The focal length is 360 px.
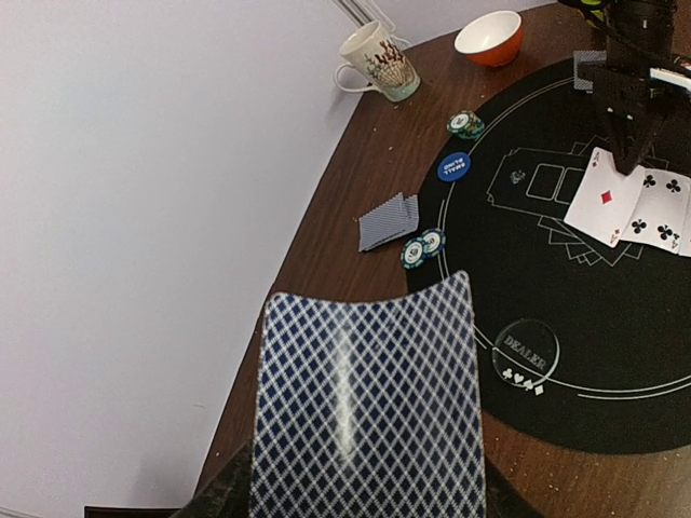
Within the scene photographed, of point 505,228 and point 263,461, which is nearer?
point 263,461

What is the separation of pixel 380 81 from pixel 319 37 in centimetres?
21.4

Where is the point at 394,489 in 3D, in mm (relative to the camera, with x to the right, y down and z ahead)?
(8, 48, 69)

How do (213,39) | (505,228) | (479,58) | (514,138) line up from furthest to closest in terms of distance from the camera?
(213,39)
(479,58)
(514,138)
(505,228)

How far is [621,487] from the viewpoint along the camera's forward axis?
0.620ft

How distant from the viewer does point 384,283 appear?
450 mm

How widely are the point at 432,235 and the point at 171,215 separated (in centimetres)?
39.0

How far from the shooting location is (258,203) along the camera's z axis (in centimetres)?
60.9

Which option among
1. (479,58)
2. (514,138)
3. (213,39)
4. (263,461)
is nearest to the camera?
(263,461)

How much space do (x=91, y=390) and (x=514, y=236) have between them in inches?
24.18

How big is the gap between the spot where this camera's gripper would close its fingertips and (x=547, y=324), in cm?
25.9

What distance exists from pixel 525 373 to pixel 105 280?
1.796ft

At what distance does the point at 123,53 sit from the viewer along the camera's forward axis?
42.0 centimetres

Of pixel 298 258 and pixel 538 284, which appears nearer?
pixel 538 284

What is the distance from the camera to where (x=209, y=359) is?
0.56 m

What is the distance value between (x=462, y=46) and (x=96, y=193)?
1.977 ft

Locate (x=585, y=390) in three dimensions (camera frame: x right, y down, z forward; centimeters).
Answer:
(18.6, 9.8, 24.3)

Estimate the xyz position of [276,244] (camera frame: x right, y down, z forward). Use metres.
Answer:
(-0.141, -0.045, 0.638)

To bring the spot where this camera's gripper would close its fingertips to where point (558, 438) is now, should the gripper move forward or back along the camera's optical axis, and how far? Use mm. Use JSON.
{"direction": "forward", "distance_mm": 147}

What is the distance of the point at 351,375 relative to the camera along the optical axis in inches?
3.38

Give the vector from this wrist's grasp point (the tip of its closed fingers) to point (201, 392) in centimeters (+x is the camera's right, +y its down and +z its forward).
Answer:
(-26.4, 15.6, 46.2)

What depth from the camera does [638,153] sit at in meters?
0.23

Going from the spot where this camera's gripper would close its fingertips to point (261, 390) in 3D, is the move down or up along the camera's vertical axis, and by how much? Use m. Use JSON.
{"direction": "up", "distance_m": 0.023}

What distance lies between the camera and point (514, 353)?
0.30 meters

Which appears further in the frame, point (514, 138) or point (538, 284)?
point (514, 138)

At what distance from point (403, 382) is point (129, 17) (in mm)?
664

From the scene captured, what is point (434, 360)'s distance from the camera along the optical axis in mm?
82
